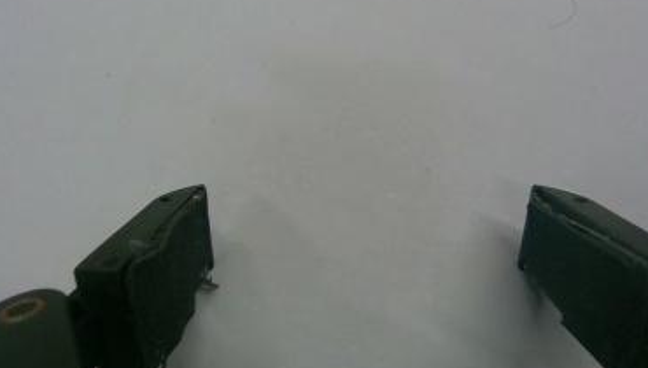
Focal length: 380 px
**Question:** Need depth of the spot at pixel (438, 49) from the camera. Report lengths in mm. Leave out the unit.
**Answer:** 141

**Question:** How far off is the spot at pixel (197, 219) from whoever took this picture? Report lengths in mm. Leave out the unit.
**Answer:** 85

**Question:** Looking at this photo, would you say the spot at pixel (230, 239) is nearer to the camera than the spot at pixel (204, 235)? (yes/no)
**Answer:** No.

